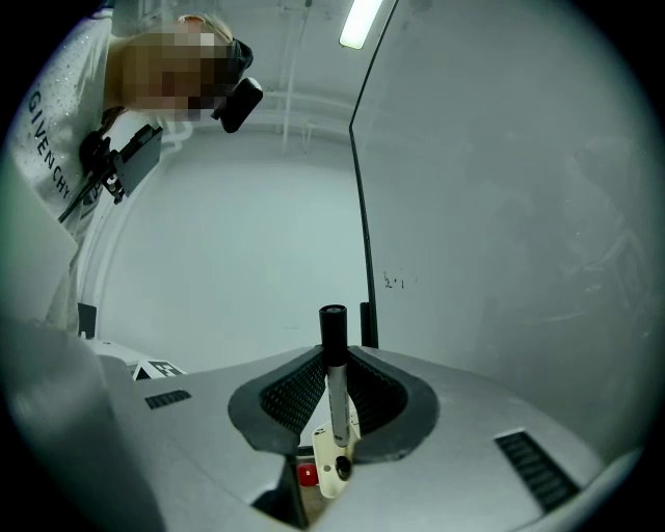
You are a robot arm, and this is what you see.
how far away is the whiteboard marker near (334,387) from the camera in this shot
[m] 0.10
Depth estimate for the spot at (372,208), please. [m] 0.29
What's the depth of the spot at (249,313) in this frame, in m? 1.14
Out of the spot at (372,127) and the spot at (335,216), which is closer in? spot at (372,127)
